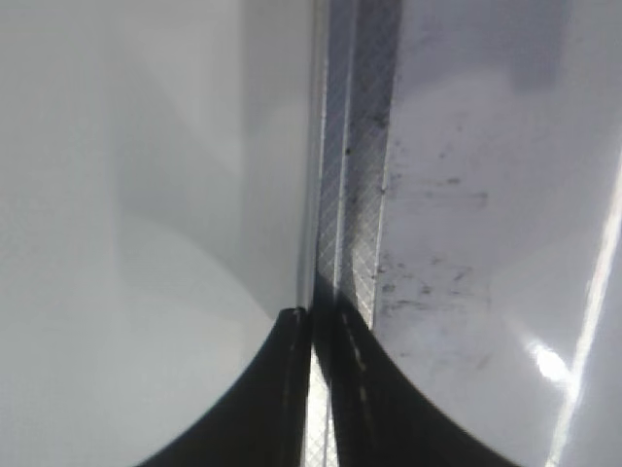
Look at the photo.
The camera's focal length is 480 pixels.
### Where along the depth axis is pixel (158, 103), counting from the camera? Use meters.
0.100 meters

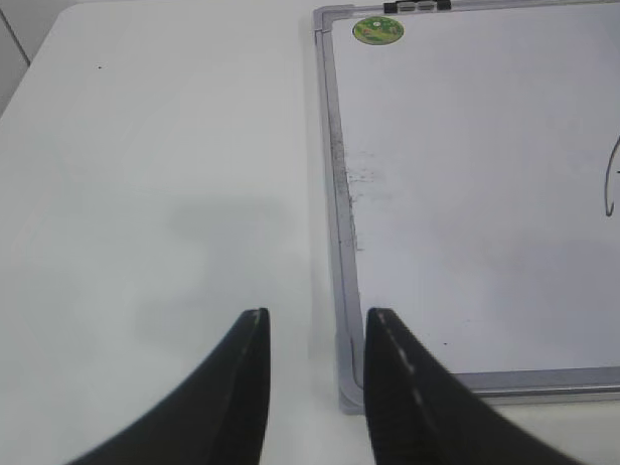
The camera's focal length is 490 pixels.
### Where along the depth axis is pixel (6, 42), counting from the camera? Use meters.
0.606 meters

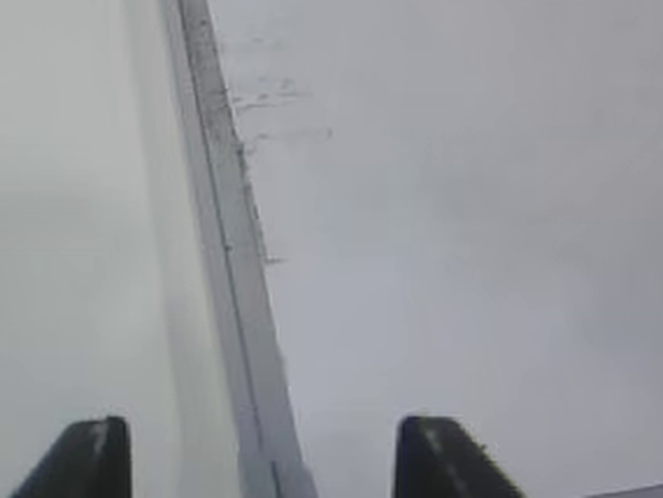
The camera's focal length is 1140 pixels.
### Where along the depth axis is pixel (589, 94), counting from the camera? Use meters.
0.417 meters

